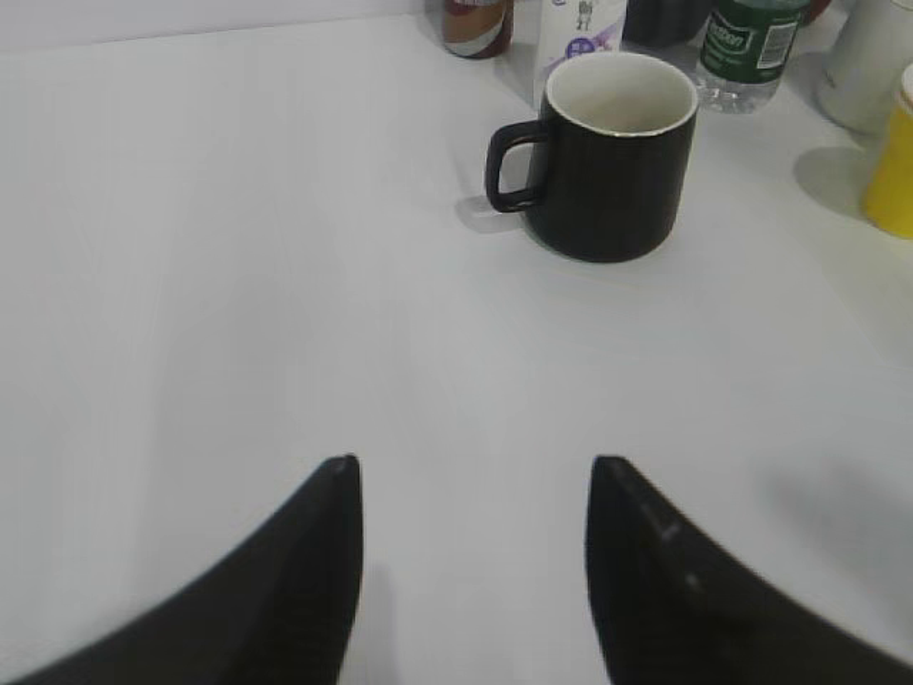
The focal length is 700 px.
Input: For a person facing the camera, which one is on their left, the cup at pixel <889, 196> or the dark mug at pixel <629, 170>?
Options: the cup | the dark mug
Output: the cup
Input: Which side of the dark mug at pixel <629, 170> would I tap, left or right as seen in the image, to move it farther from the cup at pixel <889, 196>?
Options: right | left
Output: right
